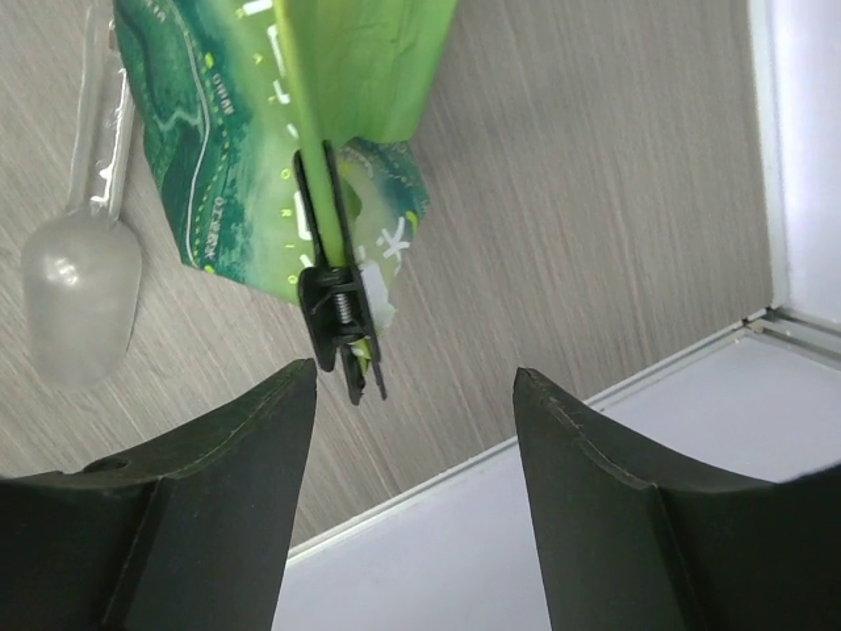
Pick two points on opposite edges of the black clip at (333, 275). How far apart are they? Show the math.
Real size ~ 2.0 cm
Edges: (298, 284), (359, 269)
Apparent size = sqrt((359 - 298)**2 + (284 - 269)**2) = 63 px
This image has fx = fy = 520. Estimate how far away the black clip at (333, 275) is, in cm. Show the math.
Distance from the camera = focal length * real size / apparent size = 520 * 2.0 / 63 = 16.5 cm
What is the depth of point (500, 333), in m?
0.419
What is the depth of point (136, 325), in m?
0.340
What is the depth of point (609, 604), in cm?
7.7
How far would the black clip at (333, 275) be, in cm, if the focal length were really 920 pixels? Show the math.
Distance from the camera = focal length * real size / apparent size = 920 * 2.0 / 63 = 29.2 cm
